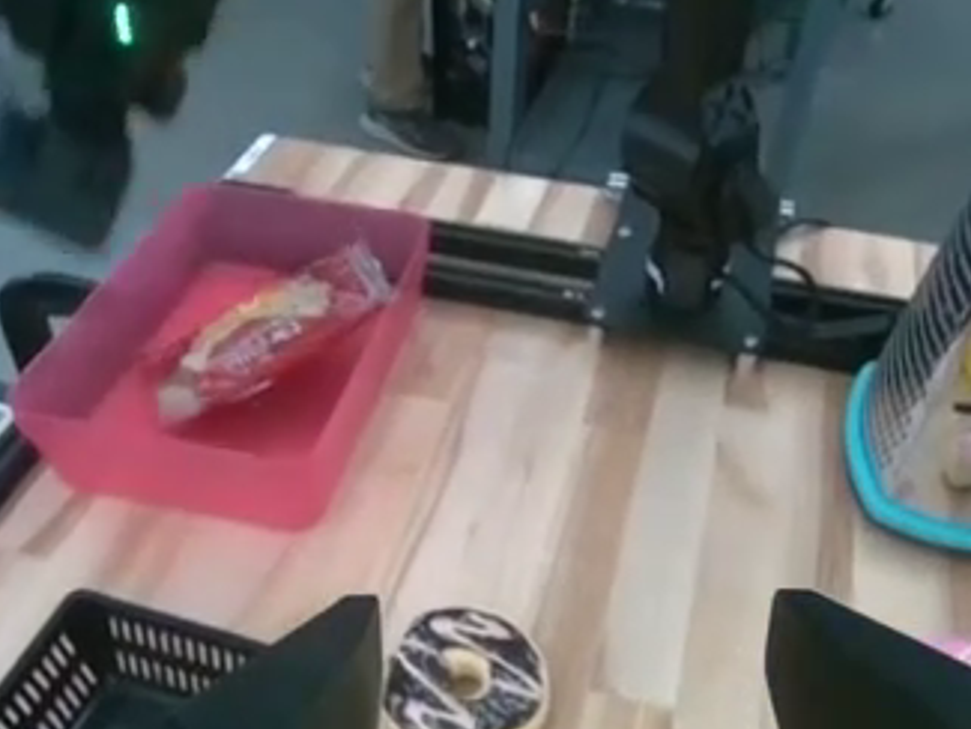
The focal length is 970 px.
With columns numbered from the left edge, is the column shift that would bring the black slotted basket at <112, 652> to the centre positive or negative?
Positive
A card covers exactly one half of the image, left or right. Which half must it be if the red snack packet at <225, 363> is showing?
Right
